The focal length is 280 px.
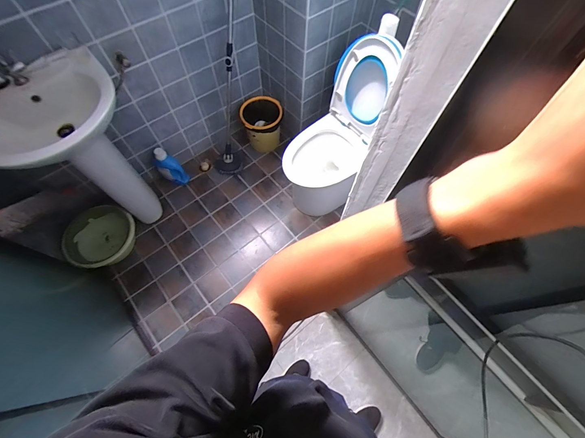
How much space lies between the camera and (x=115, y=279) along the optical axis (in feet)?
5.091

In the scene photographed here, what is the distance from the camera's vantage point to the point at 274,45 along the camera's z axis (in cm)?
145.9

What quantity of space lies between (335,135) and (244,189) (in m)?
0.650

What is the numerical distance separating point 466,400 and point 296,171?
132.3 cm

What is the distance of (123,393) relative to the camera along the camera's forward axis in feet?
0.690

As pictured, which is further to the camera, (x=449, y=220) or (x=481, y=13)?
(x=481, y=13)

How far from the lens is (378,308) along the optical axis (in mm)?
1401

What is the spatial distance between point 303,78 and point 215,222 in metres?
0.931

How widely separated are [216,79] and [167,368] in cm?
161.6

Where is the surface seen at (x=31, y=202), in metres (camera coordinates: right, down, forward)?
(-1.127, -0.070, 1.211)

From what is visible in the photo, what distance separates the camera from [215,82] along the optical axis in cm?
155.4

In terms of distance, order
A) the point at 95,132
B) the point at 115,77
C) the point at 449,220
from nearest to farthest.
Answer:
the point at 449,220 → the point at 95,132 → the point at 115,77

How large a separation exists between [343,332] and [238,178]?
1105mm

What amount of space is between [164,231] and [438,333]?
5.111 ft

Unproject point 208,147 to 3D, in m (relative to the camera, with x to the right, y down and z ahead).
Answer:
(-0.574, -0.486, 1.913)

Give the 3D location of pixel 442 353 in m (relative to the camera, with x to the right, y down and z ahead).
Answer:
(0.717, 0.643, 1.345)

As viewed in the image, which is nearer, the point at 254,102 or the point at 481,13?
the point at 481,13

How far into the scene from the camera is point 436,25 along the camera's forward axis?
26.6cm

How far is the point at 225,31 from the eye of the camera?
131.2 centimetres

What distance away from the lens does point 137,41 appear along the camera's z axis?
3.886ft

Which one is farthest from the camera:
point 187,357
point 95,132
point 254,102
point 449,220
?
point 254,102

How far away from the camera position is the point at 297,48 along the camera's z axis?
1.339 m

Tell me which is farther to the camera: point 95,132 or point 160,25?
point 160,25
